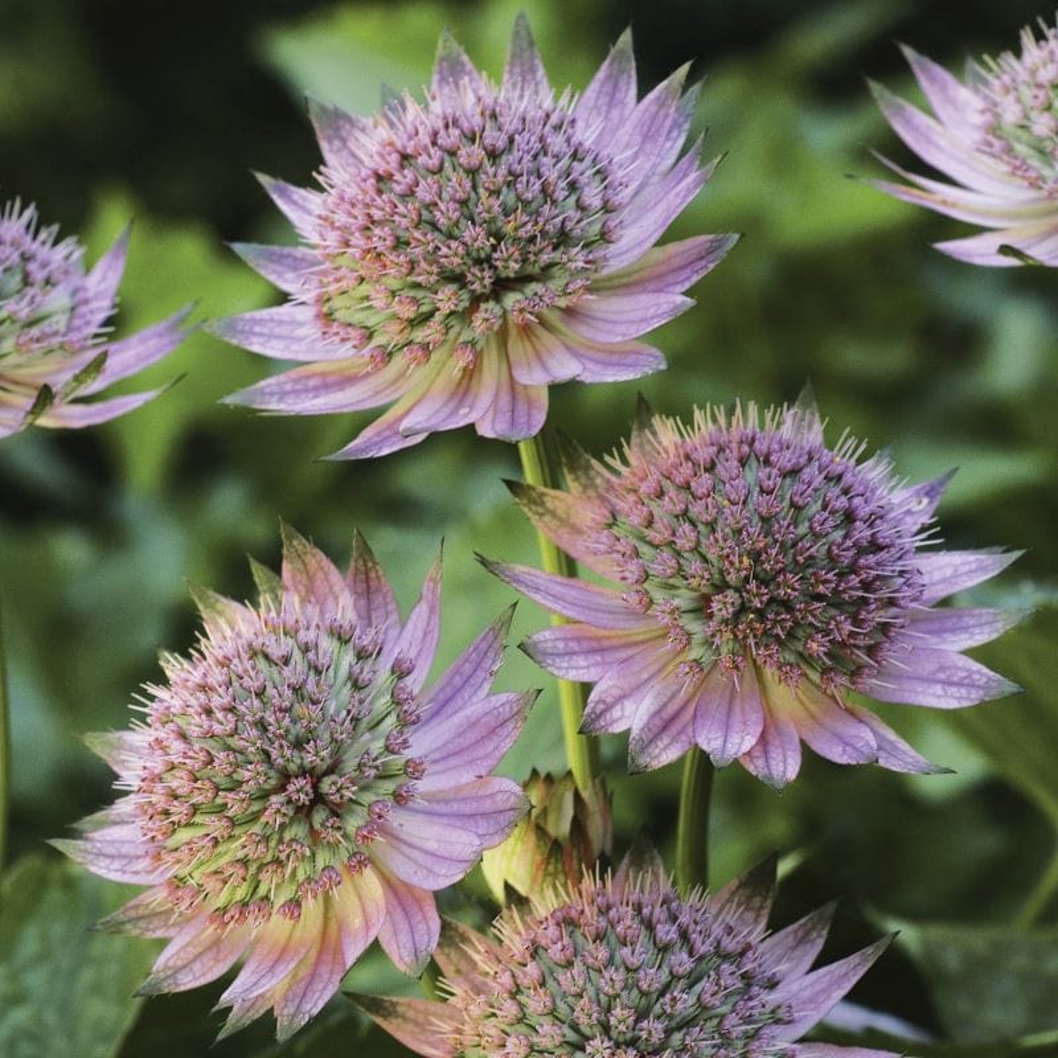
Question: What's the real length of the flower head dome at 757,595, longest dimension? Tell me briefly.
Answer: Somewhere around 3 cm.

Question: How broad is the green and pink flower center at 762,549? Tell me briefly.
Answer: I'd put it at 2 cm.

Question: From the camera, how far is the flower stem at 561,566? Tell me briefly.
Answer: Depth: 18 cm.

